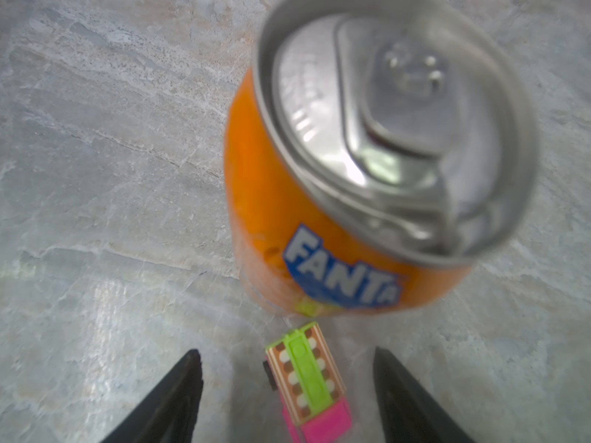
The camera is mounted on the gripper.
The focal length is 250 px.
the surface at 137,295/the surface at 390,320 closer to camera:
The surface at 137,295
the surface at 552,387/the surface at 137,31 closer to camera:
The surface at 552,387
the surface at 119,43/the surface at 569,105 closer to camera:
The surface at 119,43
depth to the surface at 258,385:
125 mm
the surface at 569,105 ↔ the surface at 137,31 distance:
405 mm
